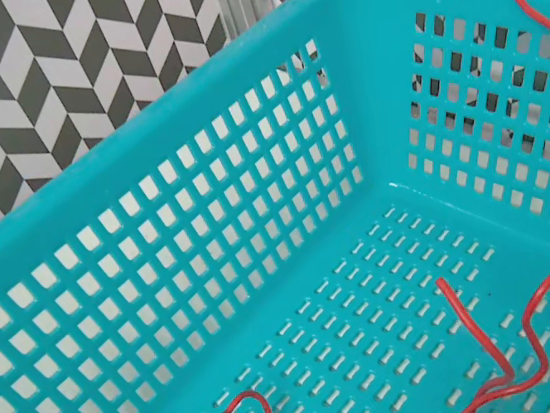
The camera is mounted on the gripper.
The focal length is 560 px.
Operator: Estimate the true distance between the spot at 341,381 and the spot at 39,65. Answer in m. Roughly is fine.
Robot: The distance from the spot at 341,381 to the spot at 39,65 is 0.31 m.
Operator: Is the spot at 440,82 nearer the camera than the spot at 39,65, or is it the reverse?
Robot: Looking at the spot at 440,82 and the spot at 39,65, the camera sits closer to the spot at 440,82.
Operator: Camera-to-spot at 152,254 range (m)? Roughly is fine.
Robot: Seen from the camera, the spot at 152,254 lies at a depth of 0.27 m.
Operator: How far is the spot at 340,387 from me, looking through this camera (m)? Roughly is fine.
Robot: The picture puts the spot at 340,387 at a depth of 0.27 m.
